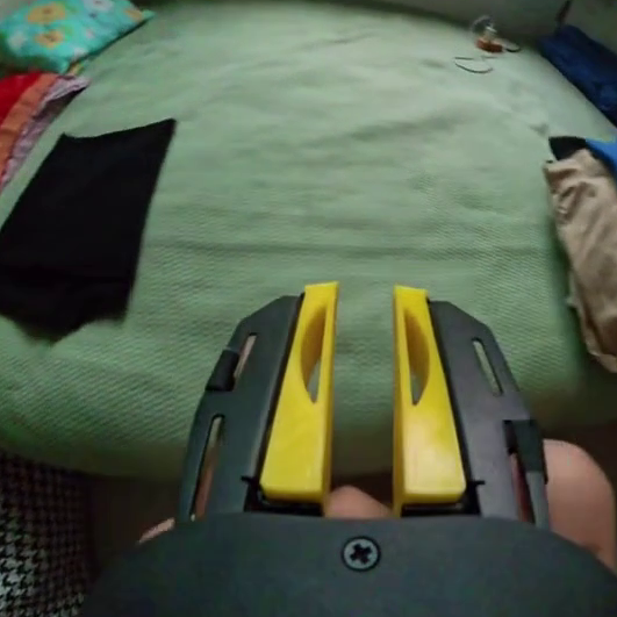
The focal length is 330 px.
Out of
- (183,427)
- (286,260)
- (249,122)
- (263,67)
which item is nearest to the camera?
(183,427)

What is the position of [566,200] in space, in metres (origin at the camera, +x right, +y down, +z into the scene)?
(0.458, -0.200, 0.444)

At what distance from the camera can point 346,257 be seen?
19.50 inches

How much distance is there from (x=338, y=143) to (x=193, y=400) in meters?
0.529

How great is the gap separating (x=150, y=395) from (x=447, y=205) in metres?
0.580

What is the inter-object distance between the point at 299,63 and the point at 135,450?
0.967m

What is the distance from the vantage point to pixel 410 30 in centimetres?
104.7

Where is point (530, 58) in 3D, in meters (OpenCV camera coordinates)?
(1.085, -1.321, 1.112)

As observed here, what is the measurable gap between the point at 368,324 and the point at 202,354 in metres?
0.231

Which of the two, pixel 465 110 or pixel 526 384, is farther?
pixel 465 110

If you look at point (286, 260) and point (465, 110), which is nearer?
point (286, 260)

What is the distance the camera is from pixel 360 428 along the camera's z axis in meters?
0.404

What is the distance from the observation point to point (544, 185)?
0.586 metres

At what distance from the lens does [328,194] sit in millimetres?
544

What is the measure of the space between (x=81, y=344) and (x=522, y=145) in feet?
3.399

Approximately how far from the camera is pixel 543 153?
0.654m

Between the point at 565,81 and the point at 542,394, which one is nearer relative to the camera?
the point at 542,394

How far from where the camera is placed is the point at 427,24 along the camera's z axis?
3.681ft

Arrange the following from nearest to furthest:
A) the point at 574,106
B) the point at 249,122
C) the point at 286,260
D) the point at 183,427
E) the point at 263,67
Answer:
the point at 183,427 → the point at 286,260 → the point at 249,122 → the point at 263,67 → the point at 574,106

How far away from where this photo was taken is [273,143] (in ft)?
1.925

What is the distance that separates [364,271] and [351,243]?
0.054 meters

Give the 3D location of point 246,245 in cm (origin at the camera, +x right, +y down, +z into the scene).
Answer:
(-9.6, -9.5, 49.4)

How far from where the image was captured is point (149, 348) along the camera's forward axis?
428 millimetres
